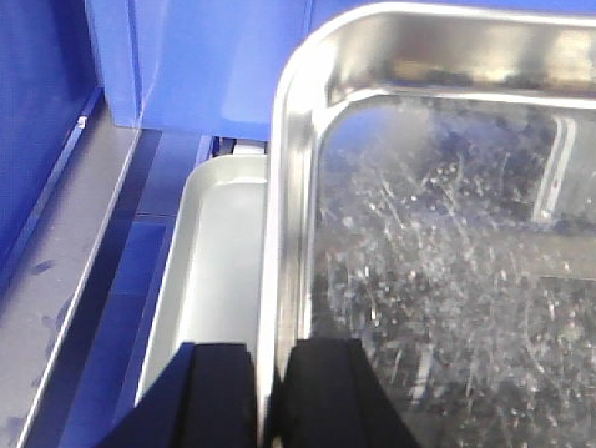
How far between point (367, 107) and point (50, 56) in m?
0.226

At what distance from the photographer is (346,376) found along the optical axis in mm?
98

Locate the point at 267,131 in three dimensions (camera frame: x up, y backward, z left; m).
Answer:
(0.061, -0.406, 0.020)

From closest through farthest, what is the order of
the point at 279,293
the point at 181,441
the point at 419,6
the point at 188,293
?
1. the point at 181,441
2. the point at 279,293
3. the point at 419,6
4. the point at 188,293

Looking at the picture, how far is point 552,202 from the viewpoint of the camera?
0.220 metres

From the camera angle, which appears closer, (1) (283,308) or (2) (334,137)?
(1) (283,308)

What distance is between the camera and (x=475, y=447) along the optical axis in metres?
0.170

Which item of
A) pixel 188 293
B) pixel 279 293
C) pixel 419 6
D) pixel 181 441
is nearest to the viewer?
pixel 181 441

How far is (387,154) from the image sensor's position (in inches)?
8.64

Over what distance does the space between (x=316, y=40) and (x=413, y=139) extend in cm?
5.1

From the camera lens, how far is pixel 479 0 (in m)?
0.346

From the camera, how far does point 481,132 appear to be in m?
0.227

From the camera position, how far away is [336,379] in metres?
0.097

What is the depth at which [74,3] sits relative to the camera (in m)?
0.363

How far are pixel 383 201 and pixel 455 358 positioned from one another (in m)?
0.057

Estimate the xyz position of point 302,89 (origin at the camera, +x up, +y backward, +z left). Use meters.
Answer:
(0.046, -0.209, -0.001)

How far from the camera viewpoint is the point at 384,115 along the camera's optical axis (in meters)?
0.225

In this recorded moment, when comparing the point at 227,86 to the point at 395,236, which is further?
the point at 227,86

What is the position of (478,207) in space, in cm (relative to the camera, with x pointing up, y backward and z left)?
(0.6, -21.7, -6.2)

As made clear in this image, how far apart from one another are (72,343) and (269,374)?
21.0cm

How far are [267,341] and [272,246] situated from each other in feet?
0.136

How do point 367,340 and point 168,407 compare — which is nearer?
point 168,407

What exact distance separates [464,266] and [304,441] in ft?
0.441
